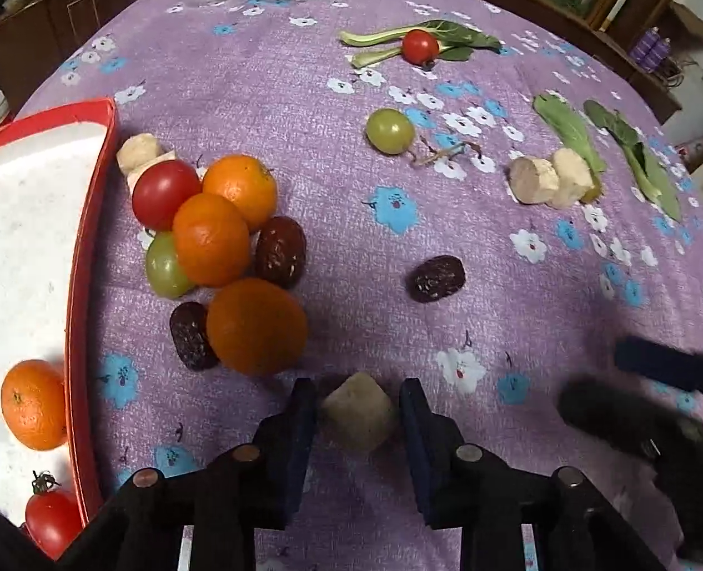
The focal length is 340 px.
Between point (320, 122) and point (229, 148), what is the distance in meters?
0.057

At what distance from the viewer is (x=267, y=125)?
18.5cm

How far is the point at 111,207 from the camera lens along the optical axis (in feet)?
0.481

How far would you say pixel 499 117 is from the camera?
233 mm

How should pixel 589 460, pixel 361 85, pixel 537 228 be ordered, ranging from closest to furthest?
pixel 589 460
pixel 537 228
pixel 361 85

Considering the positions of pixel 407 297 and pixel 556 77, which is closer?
pixel 407 297

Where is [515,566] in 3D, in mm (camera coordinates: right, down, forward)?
(29, 49, 39)

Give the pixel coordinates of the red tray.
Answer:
(86, 248)

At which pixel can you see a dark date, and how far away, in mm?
[192, 334], 117 mm

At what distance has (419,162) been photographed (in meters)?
0.191

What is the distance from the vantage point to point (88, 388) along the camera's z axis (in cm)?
11.1

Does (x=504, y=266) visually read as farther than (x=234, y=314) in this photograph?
Yes

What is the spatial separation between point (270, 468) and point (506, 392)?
0.381 feet

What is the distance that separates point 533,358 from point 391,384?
3.06 inches

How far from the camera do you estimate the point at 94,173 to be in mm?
122

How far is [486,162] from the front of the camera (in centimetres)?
20.5

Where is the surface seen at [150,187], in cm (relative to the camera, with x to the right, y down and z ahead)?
(-7.8, -3.9, 11.3)

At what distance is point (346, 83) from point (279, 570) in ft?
0.931

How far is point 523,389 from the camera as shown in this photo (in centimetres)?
14.5

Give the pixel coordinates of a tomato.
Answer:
(53, 520)

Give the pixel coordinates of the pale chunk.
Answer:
(357, 419)
